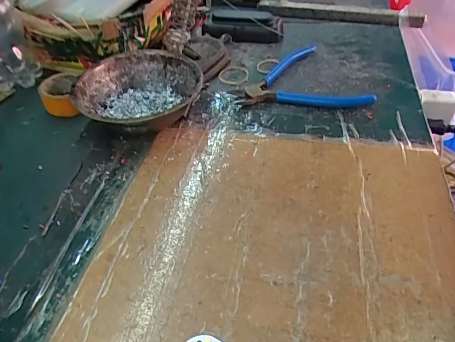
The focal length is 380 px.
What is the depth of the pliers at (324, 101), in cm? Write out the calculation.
Edges: (243, 91), (376, 95)
Physical size parallel to the image plane ~ 14.9 cm
Size in pixels = sqrt((376 - 243)**2 + (95 - 91)**2) = 133 px
Depth = focal length * physical size / size in pixels = 380 * 14.9 / 133 = 42.6 cm
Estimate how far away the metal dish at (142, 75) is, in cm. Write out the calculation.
Edges: (71, 88), (203, 87)
Physical size parallel to the image plane ~ 13.4 cm
Size in pixels = sqrt((203 - 71)**2 + (88 - 87)**2) = 132 px
Depth = focal length * physical size / size in pixels = 380 * 13.4 / 132 = 38.6 cm
